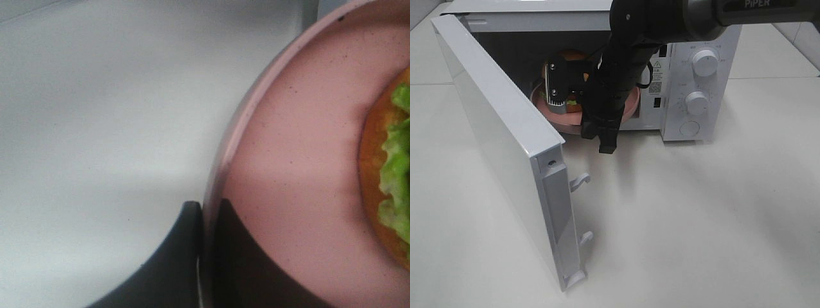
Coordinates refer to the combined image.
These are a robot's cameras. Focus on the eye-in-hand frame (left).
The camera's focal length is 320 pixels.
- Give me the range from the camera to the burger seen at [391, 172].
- 13.1cm
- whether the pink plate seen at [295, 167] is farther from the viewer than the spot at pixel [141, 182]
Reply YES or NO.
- NO
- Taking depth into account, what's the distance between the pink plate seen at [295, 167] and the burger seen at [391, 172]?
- 3.7cm
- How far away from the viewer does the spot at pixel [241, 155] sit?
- 13.0cm
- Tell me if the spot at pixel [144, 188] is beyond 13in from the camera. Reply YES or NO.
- NO
